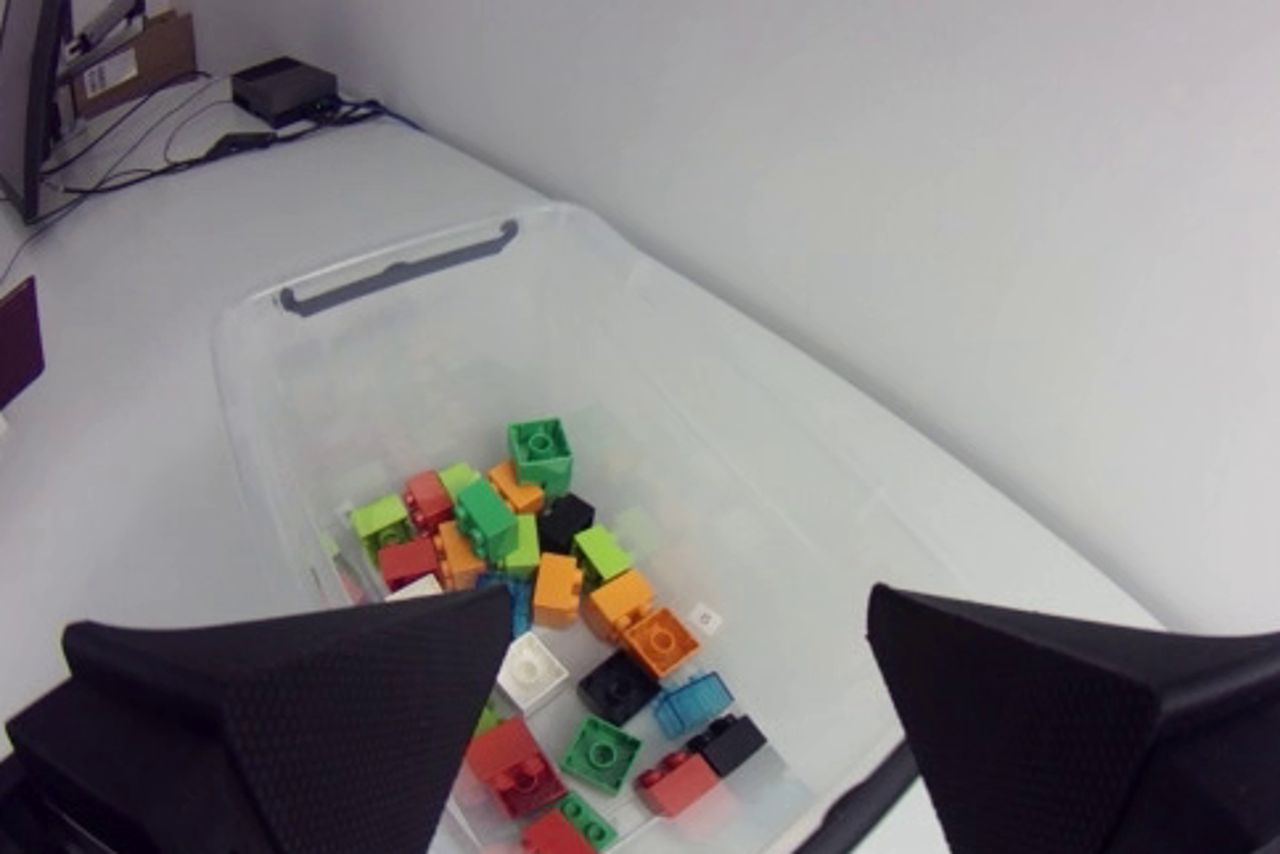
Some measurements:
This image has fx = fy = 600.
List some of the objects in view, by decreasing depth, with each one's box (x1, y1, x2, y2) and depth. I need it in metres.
green toy block: [508, 418, 574, 502]; 0.336 m
orange toy block: [487, 460, 545, 516]; 0.334 m
green toy block: [574, 526, 632, 587]; 0.321 m
red toy block: [402, 471, 452, 537]; 0.318 m
orange toy block: [621, 608, 698, 679]; 0.317 m
orange toy block: [582, 568, 653, 645]; 0.311 m
green toy block: [497, 516, 540, 579]; 0.310 m
orange toy block: [532, 553, 582, 629]; 0.309 m
green toy block: [352, 494, 415, 561]; 0.300 m
orange toy block: [434, 521, 487, 592]; 0.300 m
green toy block: [452, 479, 518, 563]; 0.288 m
red toy block: [378, 539, 439, 592]; 0.286 m
blue translucent toy block: [653, 674, 733, 738]; 0.285 m
green toy block: [561, 717, 643, 796]; 0.269 m
red toy block: [637, 751, 719, 817]; 0.253 m
green toy block: [555, 793, 616, 851]; 0.235 m

